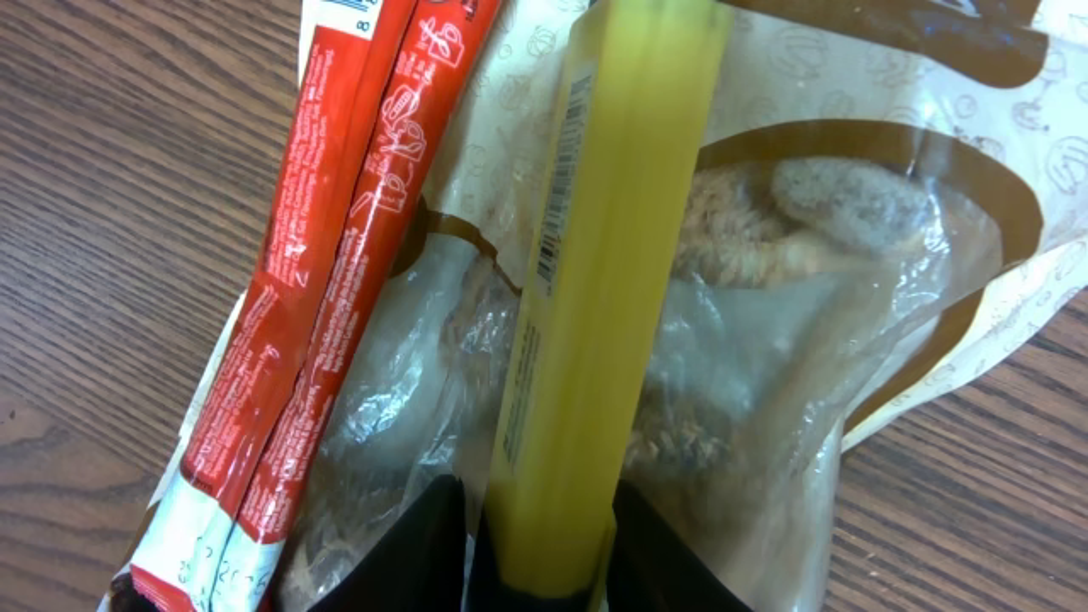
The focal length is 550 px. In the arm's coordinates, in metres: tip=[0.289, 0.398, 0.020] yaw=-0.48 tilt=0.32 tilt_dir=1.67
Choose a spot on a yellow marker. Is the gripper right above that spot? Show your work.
Yellow marker: pixel (648, 43)
Going straight down, the gripper lands at: (537, 506)
Error right in the image ~ 0.015 m
Error up in the image ~ 0.068 m
Image right, in the arm's axes = (cos(yaw), sin(yaw)) = (cos(-0.48), sin(-0.48)) = (0.887, -0.462)
Image up, in the arm's axes = (-sin(yaw), cos(yaw)) = (0.462, 0.887)
Move = error right * image right + error up * image up = 0.015 * (0.887, -0.462) + 0.068 * (0.462, 0.887) = (0.045, 0.053) m
Goal = tip + move = (0.289, 0.398) + (0.045, 0.053) = (0.334, 0.451) m
Distance to move = sqrt(0.045**2 + 0.053**2) = 0.070 m
Lined up (within 0.02 m)? 0.070 >= 0.02, so no
